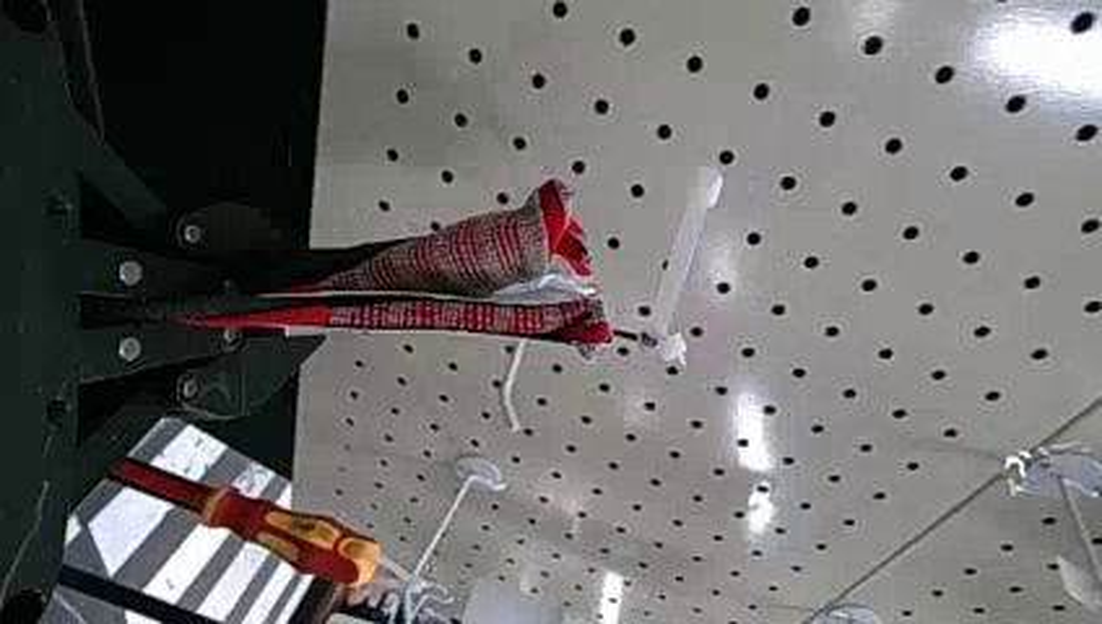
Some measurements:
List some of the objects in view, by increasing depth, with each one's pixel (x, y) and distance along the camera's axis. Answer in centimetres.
1. white pegboard: [895, 292]; 25.9 cm
2. white pegboard hook: [1066, 474]; 28.8 cm
3. red yellow screwdriver: [323, 547]; 31.0 cm
4. white pegboard hook: [471, 471]; 38.7 cm

